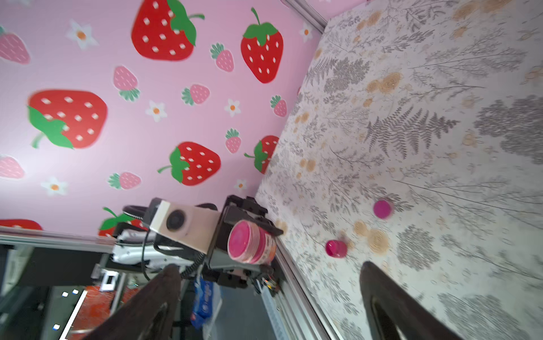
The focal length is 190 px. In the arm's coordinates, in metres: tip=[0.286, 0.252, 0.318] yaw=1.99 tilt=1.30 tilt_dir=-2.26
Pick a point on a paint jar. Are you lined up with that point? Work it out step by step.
Paint jar: at (251, 243)
Where the gripper would land if lowered straight down: (482, 291)
Error right in the image ≈ -0.058 m
Error up in the image ≈ 0.027 m
Image right, in the arm's axes = (cos(yaw), sin(yaw)) = (cos(1.99), sin(1.99)) = (-0.407, 0.913)
Image up, in the arm's axes = (-sin(yaw), cos(yaw)) = (-0.913, -0.407)
Move = error right × image right + error up × image up = -0.058 × (-0.407, 0.913) + 0.027 × (-0.913, -0.407) = (-0.001, -0.064) m
New position = tip + move = (0.286, 0.252) + (-0.001, -0.064) = (0.285, 0.188) m
Distance to move = √((-0.001)² + (-0.064)²) = 0.064 m
Lined up (within 0.02 m)? 0.064 ≥ 0.02, so no
